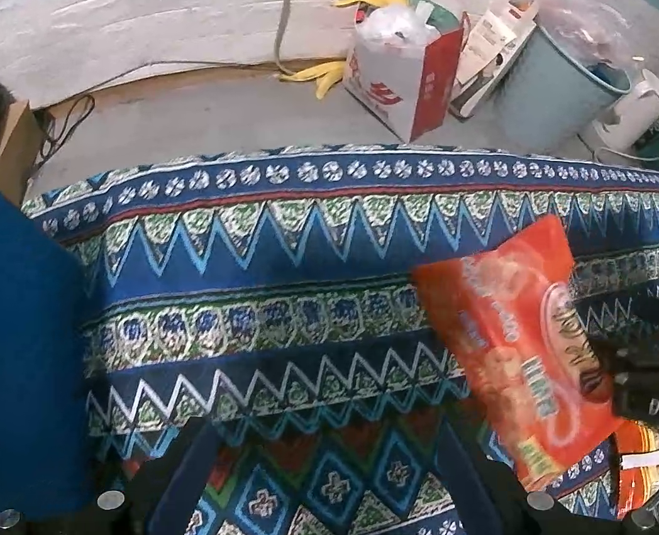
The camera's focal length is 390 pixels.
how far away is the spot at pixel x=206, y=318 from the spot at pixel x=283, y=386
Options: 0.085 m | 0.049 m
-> 0.049 m
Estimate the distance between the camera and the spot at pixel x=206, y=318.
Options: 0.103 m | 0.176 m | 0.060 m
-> 0.176 m
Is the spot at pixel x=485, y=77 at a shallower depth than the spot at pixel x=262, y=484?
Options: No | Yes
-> No
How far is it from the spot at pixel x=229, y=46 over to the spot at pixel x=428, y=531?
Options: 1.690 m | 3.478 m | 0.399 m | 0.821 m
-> 0.821 m
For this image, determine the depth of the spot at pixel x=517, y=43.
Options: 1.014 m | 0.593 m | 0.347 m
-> 0.593 m
